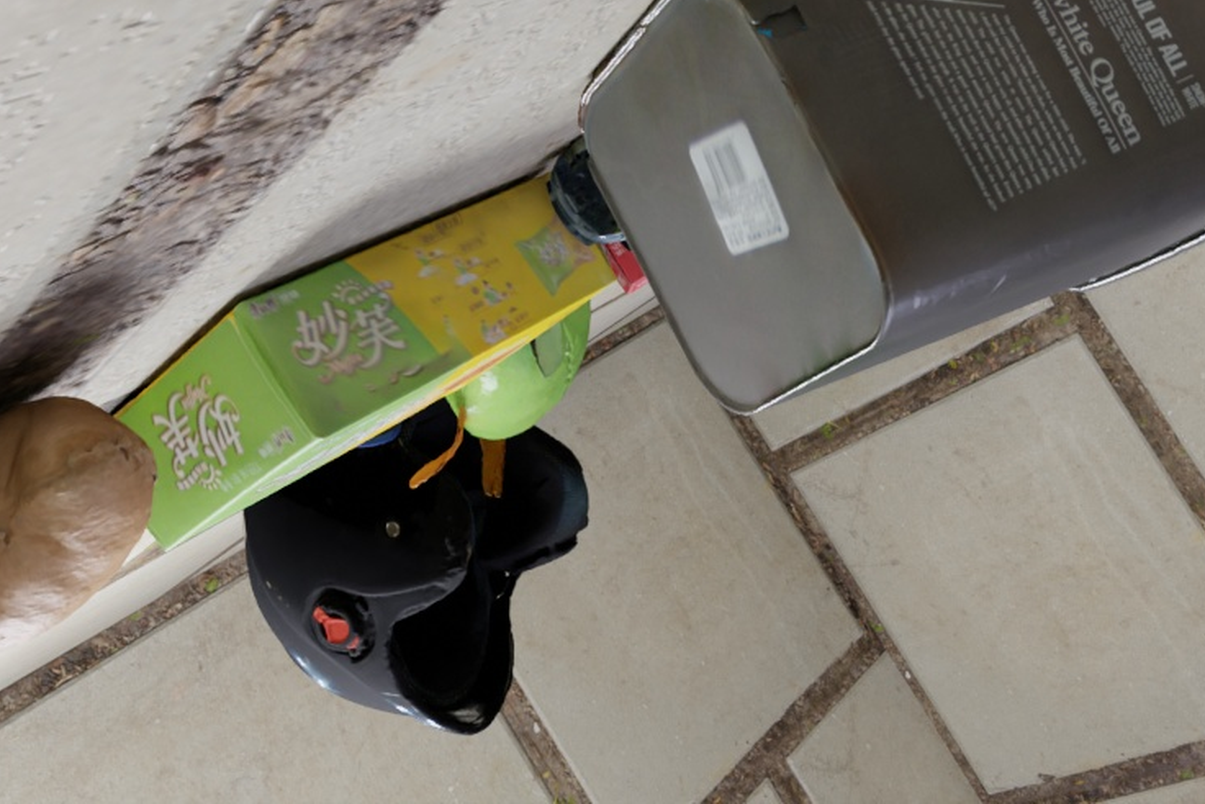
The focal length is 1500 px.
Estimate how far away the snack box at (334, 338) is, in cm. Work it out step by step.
Endpoints: (156, 465), (613, 271)
Actual size ≈ 24.3 cm
Size in pixels = √((613 - 156)² + (465 - 271)²) = 496 px
Depth = focal length · actual size / size in pixels = 1500 · 24.3 / 496 = 73.5 cm
